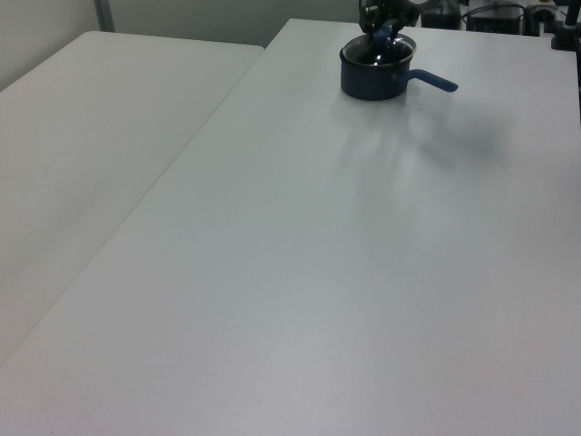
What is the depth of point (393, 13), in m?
1.384
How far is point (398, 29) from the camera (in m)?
1.440
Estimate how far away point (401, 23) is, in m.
1.412
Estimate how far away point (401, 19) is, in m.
1.399
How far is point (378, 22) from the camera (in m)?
1.392
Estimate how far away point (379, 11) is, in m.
1.365
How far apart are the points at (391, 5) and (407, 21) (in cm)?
10.9
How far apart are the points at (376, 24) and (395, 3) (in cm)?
7.9
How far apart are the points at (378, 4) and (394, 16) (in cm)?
5.5
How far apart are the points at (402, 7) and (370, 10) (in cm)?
6.9
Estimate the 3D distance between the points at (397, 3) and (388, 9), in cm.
4.3
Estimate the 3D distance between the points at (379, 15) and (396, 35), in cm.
9.7
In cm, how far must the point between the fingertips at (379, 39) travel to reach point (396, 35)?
3.8
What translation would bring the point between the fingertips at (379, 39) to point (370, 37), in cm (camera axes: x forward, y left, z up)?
-3.4, 2.8, -0.3
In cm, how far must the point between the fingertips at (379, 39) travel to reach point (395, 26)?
4.6
